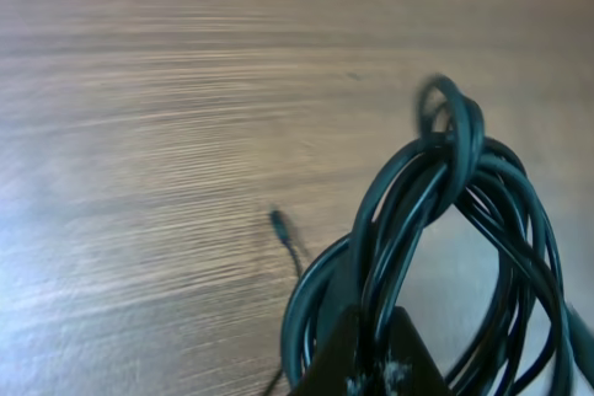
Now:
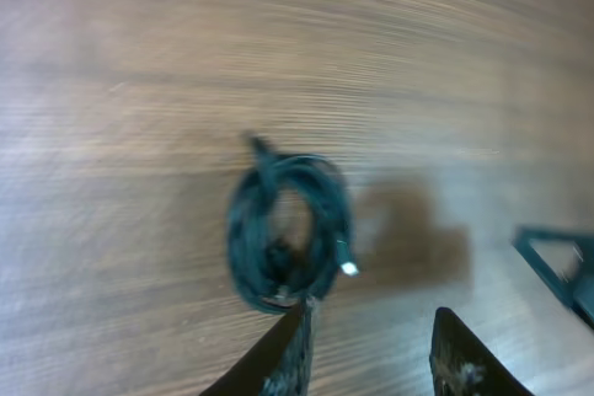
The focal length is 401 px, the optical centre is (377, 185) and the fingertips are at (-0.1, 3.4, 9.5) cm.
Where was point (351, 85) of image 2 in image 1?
[330, 173]
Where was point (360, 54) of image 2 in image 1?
[334, 136]
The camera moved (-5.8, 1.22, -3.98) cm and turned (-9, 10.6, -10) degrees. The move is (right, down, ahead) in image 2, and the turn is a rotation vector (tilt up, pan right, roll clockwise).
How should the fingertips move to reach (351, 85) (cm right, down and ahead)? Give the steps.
Same point in image 1: (330, 173)
Lens distortion: small
With the camera's turn undone = (330, 173) rotated by (9, -10.6, 10) degrees = (259, 92)
Disparity in x = 259 - 351 = -92 px
Pixels from centre = 259 - 377 = -118 px
Depth = (focal length * move right - pixels from centre * move ahead) / disparity = (401 * (-5.8) - (-118) * (-3.98)) / (-92) = (-2325.8 - 469.64) / (-92) = -2795.44 / (-92) = 30.4 cm
Right of the camera = (x - centre x) * depth / focal length = (351 - 377) * 30.4 / 401 = -2.0 cm
Down from the camera = (y - centre y) * depth / focal length = (85 - 185) * 30.4 / 401 = -7.6 cm
From the fingertips = (right, down, depth) - fingertips = (-2.0, -7.6, 30.4) - (-0.1, 3.4, 9.5) = (-1.9, -11.0, 20.9) cm
Between the fingers? no
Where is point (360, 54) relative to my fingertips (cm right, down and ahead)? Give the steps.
Same point in image 1: (334, 136)
Lens distortion: small
With the camera's turn undone = (334, 136) rotated by (9, -10.6, 10) degrees = (270, 53)
Disparity in x = 270 - 360 = -90 px
Pixels from centre = 270 - 377 = -107 px
Depth = (focal length * move right - pixels from centre * move ahead) / disparity = (401 * (-5.8) - (-107) * (-3.98)) / (-90) = (-2325.8 - 425.86) / (-90) = -2751.66 / (-90) = 30.6 cm
Right of the camera = (x - centre x) * depth / focal length = (360 - 377) * 30.6 / 401 = -1.3 cm
Down from the camera = (y - centre y) * depth / focal length = (54 - 185) * 30.6 / 401 = -10.0 cm
From the fingertips = (right, down, depth) - fingertips = (-1.3, -10.0, 30.6) - (-0.1, 3.4, 9.5) = (-1.2, -13.4, 21.1) cm
Between the fingers? no
